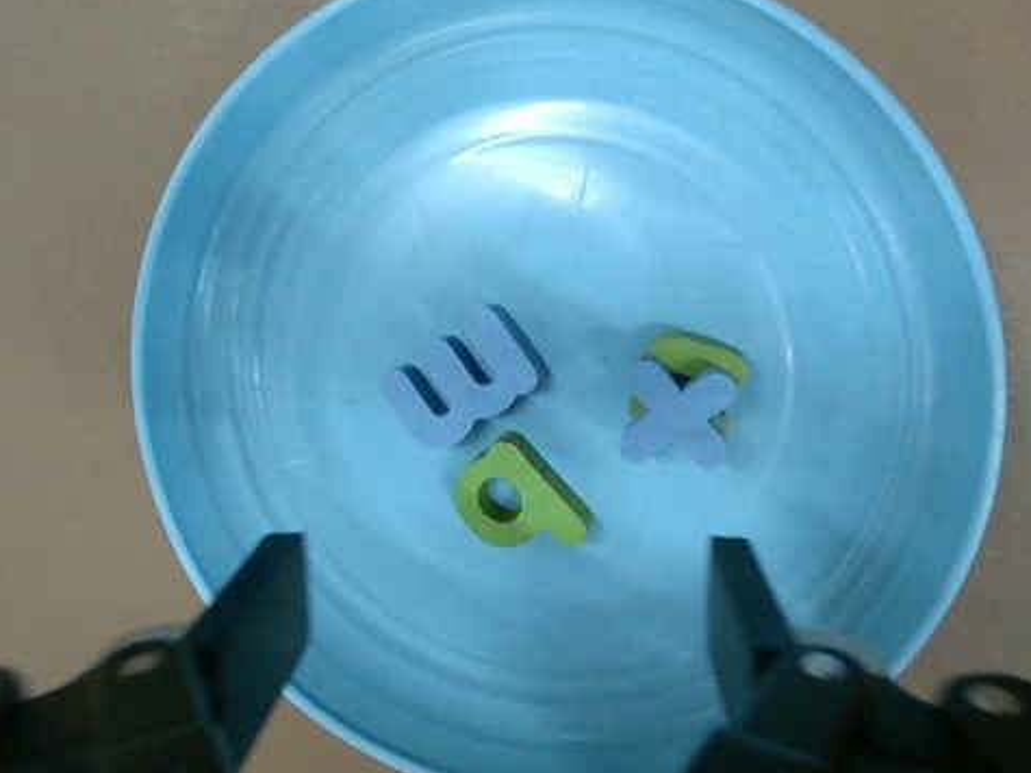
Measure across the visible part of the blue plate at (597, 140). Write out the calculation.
Real size ≈ 19.7 cm
Edges: (180, 555), (943, 169)
Apparent size = sqrt((943 - 180)^2 + (555 - 169)^2) = 855 px
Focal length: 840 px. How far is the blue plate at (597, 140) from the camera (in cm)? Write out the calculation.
Depth = focal length * real size / apparent size = 840 * 19.7 / 855 = 19.4 cm
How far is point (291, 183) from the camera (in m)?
0.207
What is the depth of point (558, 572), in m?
0.214
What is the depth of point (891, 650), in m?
0.184
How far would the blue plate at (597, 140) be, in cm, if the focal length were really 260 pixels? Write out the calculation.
Depth = focal length * real size / apparent size = 260 * 19.7 / 855 = 6.0 cm
